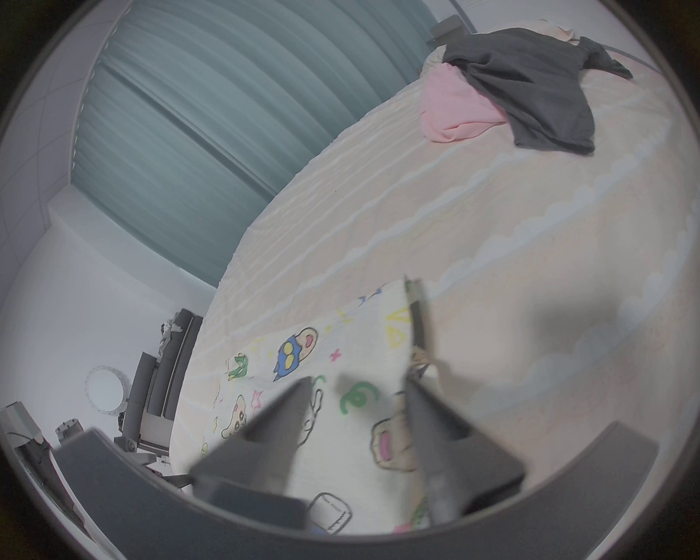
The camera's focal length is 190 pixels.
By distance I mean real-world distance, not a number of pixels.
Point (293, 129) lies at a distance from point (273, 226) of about 92.9 centimetres.
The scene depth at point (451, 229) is 13.3 centimetres.
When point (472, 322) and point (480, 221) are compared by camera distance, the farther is point (480, 221).
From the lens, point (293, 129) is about 101.4 centimetres away.
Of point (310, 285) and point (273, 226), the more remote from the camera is point (273, 226).
